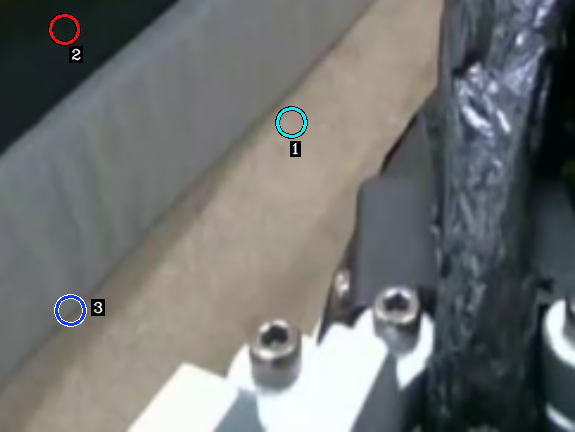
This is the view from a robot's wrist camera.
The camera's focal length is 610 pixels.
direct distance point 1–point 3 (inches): 13.1
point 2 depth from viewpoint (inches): 21.8
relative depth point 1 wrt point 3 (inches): 7.6
